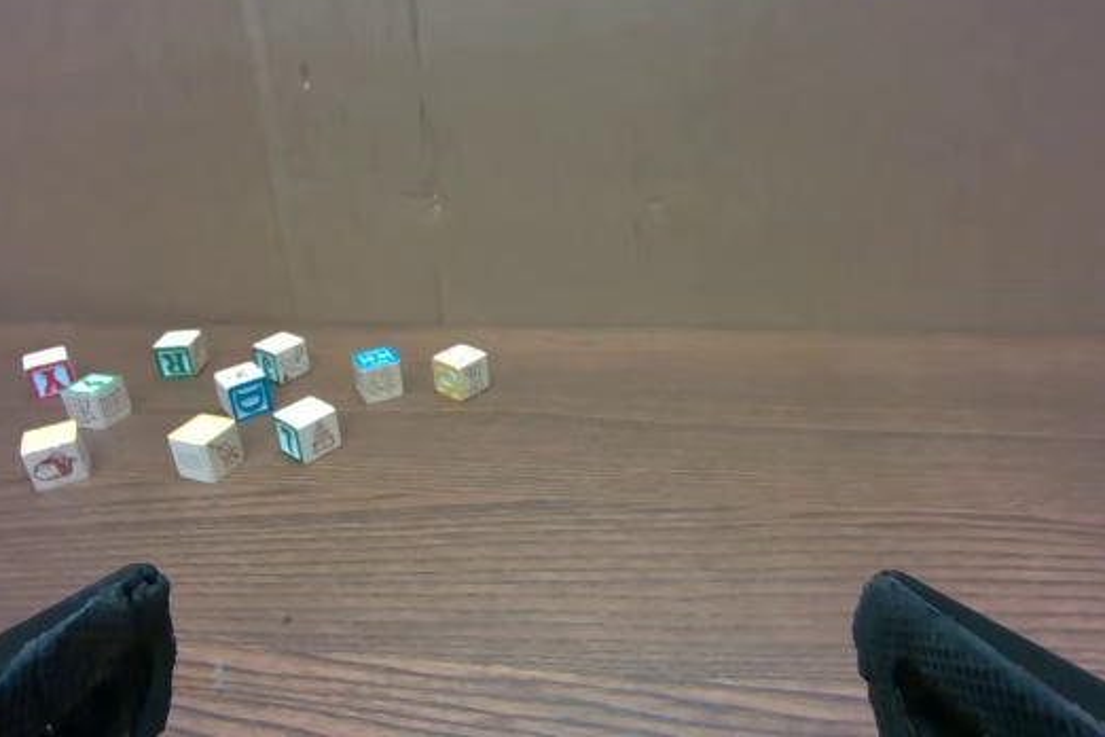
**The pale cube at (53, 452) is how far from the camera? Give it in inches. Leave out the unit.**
17.2

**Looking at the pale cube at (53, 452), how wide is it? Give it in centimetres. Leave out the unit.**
3.5

